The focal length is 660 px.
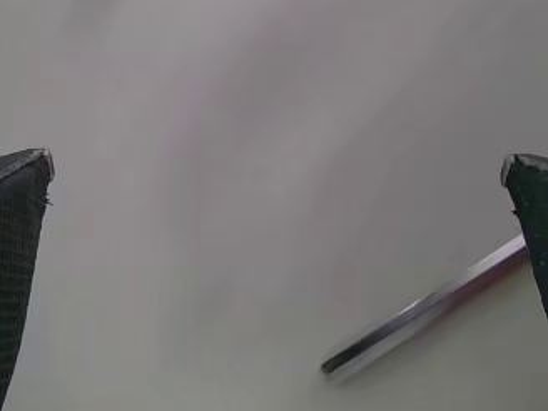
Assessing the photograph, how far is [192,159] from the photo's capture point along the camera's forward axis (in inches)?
6.68

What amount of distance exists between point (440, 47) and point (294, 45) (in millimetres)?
36

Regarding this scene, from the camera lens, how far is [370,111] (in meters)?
0.160

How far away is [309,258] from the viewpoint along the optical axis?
0.154 meters

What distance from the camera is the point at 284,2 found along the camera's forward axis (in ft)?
0.579

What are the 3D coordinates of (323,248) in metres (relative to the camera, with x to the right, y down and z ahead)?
(0.011, 0.009, 0.153)

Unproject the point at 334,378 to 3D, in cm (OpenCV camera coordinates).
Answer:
(1.2, 3.5, 14.3)

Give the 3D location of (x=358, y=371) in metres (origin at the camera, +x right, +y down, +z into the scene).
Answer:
(0.017, 0.034, 0.142)

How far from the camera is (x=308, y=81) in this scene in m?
0.167

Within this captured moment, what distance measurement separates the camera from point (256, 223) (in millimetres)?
160

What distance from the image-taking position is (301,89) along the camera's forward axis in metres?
0.167

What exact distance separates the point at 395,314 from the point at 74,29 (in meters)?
0.127

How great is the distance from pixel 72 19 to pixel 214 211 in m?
0.083

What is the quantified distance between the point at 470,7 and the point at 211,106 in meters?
0.068

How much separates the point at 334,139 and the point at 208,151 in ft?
0.107

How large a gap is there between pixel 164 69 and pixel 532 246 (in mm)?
114

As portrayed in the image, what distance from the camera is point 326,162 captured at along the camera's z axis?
6.28 inches

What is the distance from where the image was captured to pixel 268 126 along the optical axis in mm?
167
